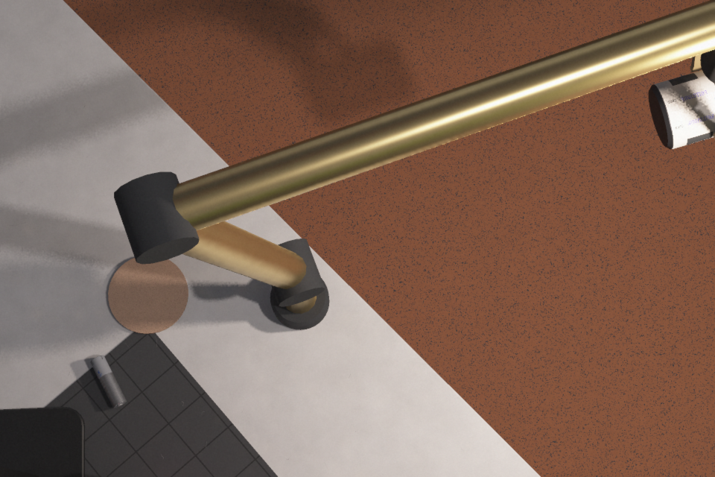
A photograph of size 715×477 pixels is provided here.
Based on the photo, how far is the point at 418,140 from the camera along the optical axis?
1.134 meters

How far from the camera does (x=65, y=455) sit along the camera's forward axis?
5.359 ft

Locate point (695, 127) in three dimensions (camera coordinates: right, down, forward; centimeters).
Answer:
(36.4, -11.9, 144.2)

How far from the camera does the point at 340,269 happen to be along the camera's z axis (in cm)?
259.6

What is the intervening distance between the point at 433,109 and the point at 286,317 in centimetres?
57.3

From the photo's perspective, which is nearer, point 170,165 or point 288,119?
point 170,165

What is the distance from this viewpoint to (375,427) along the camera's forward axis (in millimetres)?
1650

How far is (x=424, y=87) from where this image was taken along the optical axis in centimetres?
267.9

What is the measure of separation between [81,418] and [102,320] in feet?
0.410

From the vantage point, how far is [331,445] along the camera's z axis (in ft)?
5.399

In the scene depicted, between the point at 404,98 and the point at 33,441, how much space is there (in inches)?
49.67

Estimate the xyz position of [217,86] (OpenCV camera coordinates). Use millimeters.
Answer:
(-281, -305, 2683)

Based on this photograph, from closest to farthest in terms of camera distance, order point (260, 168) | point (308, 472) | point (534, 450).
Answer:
point (260, 168) < point (308, 472) < point (534, 450)

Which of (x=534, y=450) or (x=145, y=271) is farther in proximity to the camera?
(x=534, y=450)

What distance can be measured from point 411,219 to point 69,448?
3.680 feet

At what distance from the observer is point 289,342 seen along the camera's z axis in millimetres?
1675

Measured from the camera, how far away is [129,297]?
5.524ft

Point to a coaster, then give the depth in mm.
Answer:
(148, 296), 1684 mm
